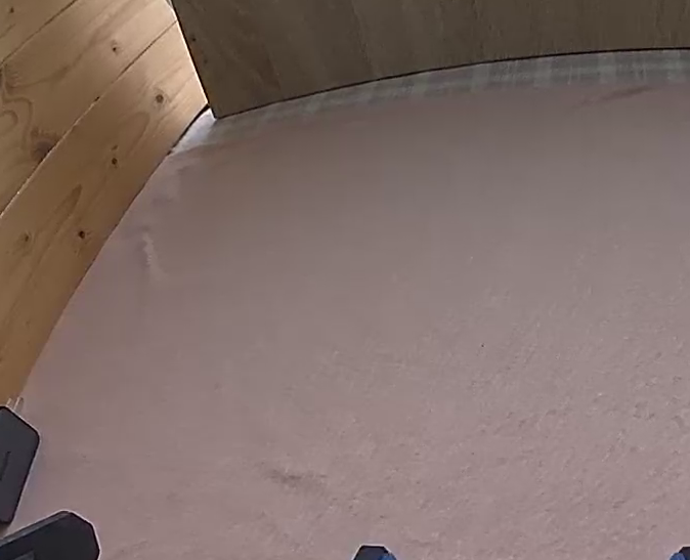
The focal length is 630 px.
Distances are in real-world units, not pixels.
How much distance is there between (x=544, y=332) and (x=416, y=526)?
0.105m

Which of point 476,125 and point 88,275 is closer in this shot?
point 476,125

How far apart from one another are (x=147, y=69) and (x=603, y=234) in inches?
18.75

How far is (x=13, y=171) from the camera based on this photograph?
0.464 metres

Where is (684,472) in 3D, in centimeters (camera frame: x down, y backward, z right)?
(7.0, -20.2, 12.5)

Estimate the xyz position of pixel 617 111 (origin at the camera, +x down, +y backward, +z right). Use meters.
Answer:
(-0.114, -0.370, 0.166)

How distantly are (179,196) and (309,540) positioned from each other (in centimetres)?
34.1

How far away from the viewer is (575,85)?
1.336ft

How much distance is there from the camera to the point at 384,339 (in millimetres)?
312

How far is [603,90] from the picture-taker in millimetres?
392

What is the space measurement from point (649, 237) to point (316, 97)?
13.33 inches

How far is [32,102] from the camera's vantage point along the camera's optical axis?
48.4cm

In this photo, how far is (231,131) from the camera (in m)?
0.565

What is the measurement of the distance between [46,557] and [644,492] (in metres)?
0.201

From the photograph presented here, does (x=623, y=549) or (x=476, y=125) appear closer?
(x=623, y=549)

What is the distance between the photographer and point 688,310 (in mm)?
250

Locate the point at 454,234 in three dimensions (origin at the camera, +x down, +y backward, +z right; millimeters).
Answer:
(-25, -344, 59)

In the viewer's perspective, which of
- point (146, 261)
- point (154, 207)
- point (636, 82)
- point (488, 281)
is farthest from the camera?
point (154, 207)

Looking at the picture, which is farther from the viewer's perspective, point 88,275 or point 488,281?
point 88,275

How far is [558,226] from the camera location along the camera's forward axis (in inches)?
12.50

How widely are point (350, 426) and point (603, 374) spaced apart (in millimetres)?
115

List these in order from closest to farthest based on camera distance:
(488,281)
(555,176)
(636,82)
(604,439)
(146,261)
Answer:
(604,439) → (488,281) → (555,176) → (636,82) → (146,261)

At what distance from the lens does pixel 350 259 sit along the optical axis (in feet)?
1.194
